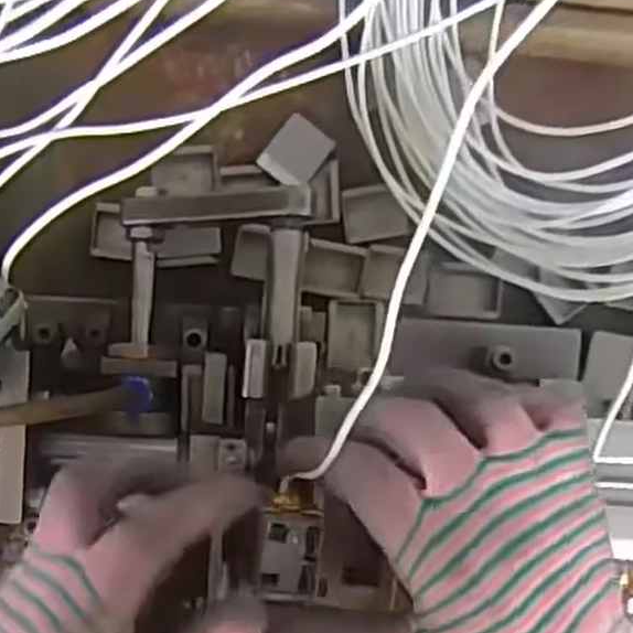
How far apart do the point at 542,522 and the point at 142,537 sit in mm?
133

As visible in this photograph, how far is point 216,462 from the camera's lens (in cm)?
35.5

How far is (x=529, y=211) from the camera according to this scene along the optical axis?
40.6cm

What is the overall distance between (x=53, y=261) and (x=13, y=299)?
13.8 cm

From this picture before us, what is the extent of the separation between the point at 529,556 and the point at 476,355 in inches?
6.34

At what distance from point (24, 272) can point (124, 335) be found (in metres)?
0.068

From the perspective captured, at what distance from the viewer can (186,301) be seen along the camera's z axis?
431mm

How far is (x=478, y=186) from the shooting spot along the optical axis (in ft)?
1.359

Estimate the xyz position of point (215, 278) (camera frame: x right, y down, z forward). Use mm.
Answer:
(-51, -18, 437)

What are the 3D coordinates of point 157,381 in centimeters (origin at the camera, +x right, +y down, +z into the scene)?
(-7.2, 2.9, 38.8)

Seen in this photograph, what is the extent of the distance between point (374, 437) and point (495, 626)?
73 millimetres

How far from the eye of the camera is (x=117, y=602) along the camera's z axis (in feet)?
0.870

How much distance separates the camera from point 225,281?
0.438 metres

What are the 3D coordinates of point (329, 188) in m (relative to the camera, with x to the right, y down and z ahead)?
(0.004, -0.061, 0.448)

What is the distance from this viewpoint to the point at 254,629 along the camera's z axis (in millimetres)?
287

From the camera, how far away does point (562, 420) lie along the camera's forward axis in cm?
31.7

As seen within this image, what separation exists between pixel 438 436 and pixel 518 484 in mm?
30

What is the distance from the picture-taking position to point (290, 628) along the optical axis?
311 mm
